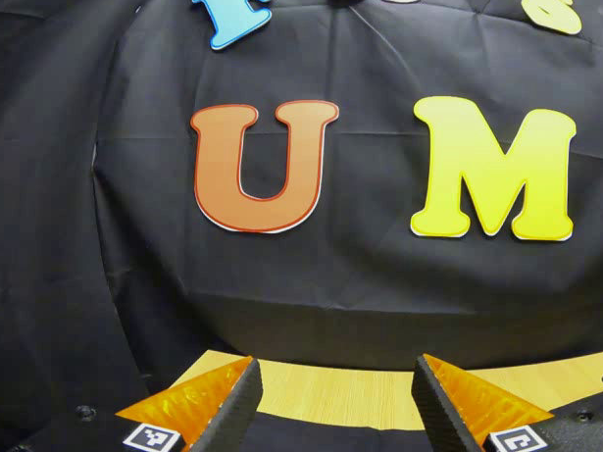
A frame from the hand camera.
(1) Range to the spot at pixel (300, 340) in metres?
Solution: Approximately 0.543 m.
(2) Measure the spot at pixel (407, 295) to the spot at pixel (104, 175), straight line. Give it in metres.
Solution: Approximately 0.646 m.
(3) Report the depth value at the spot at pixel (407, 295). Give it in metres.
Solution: Approximately 0.480 m.
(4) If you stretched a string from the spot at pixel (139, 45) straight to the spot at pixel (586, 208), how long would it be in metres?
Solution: Approximately 1.013 m.
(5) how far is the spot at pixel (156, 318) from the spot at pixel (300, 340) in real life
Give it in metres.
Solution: Approximately 0.318 m.
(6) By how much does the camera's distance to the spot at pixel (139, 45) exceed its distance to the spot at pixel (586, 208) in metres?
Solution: Approximately 0.139 m.
